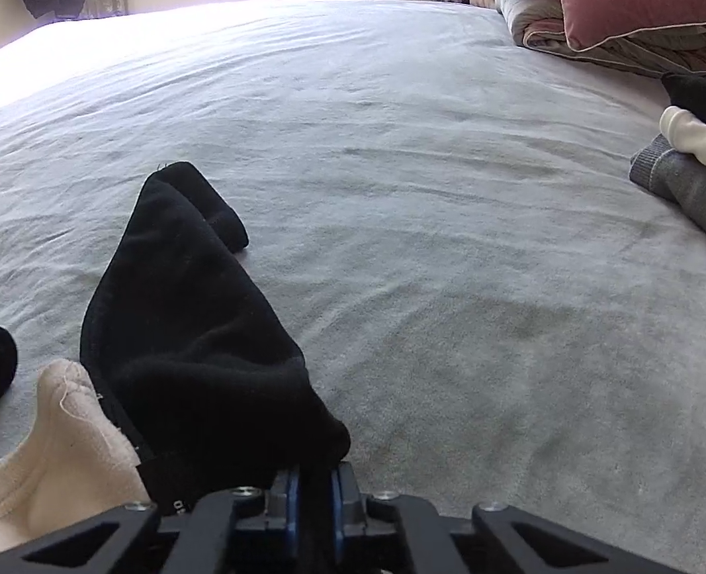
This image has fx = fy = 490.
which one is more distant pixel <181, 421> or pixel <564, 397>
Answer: Pixel <564, 397>.
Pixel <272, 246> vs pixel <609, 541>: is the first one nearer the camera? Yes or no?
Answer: No.
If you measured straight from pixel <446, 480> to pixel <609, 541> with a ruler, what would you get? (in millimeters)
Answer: Approx. 66 mm.
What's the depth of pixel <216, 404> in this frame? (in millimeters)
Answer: Approx. 135 mm.
